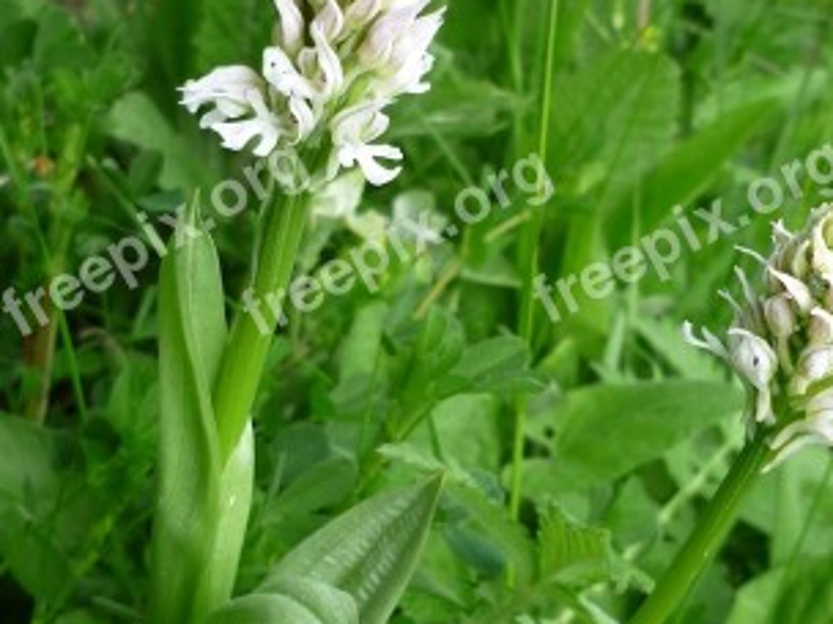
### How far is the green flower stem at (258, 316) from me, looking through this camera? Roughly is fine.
14 in

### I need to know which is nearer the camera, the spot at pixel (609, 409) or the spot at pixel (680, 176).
The spot at pixel (609, 409)

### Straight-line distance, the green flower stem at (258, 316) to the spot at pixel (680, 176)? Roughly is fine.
10 in

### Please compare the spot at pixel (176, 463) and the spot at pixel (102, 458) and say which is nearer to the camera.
The spot at pixel (176, 463)

